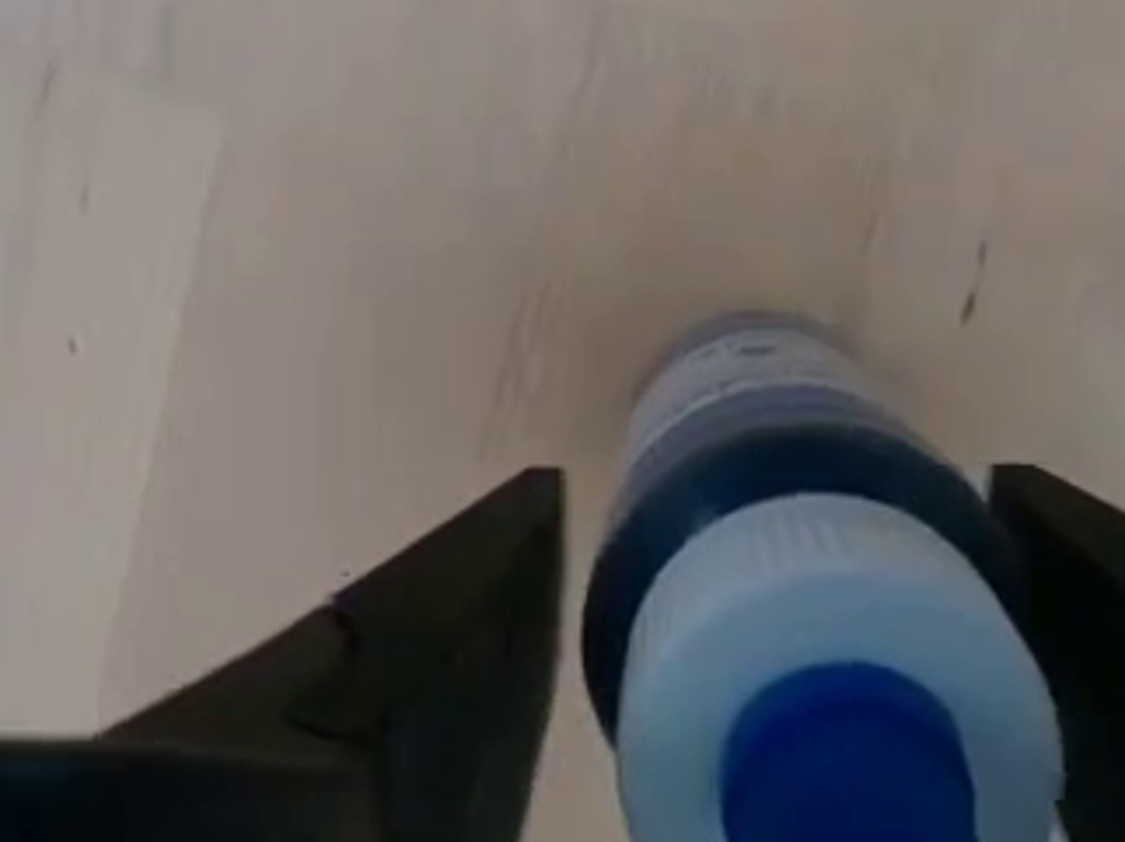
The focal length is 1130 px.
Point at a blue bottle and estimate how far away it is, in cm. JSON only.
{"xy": [801, 627], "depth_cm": 6.8}
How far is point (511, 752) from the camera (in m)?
0.09
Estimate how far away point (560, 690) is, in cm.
16.5
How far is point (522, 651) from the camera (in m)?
0.09
